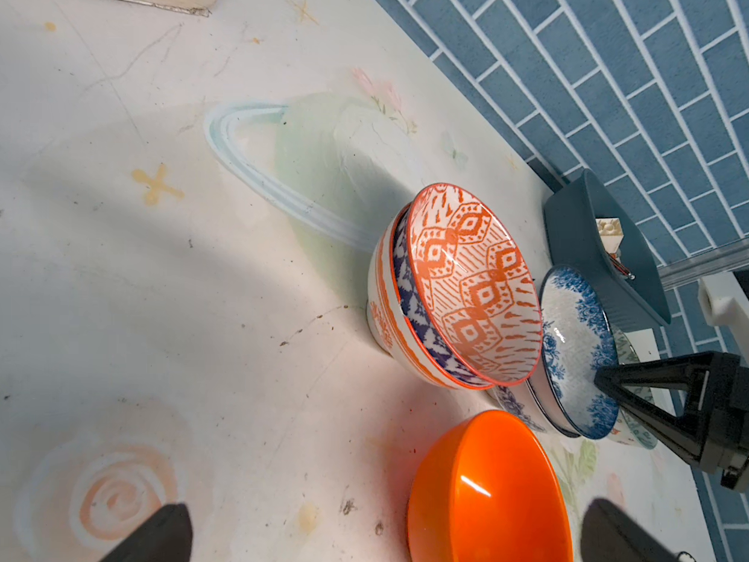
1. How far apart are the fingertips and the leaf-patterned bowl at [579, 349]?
Roughly 28.2 cm.
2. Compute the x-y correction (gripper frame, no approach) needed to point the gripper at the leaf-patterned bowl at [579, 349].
15.9 cm to the right and 10.9 cm down.
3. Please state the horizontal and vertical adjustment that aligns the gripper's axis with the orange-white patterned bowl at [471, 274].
6.2 cm to the right and 4.0 cm down.
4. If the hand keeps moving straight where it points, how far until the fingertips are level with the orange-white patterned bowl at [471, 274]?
Roughly 19.6 cm.
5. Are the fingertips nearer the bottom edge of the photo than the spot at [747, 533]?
No.
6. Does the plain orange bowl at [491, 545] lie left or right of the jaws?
Right.
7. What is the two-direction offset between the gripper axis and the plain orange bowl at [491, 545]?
6.7 cm to the right and 16.7 cm down.
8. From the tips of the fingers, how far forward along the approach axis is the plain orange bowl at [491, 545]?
Roughly 9.4 cm.
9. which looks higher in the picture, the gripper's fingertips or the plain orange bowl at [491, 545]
The gripper's fingertips.
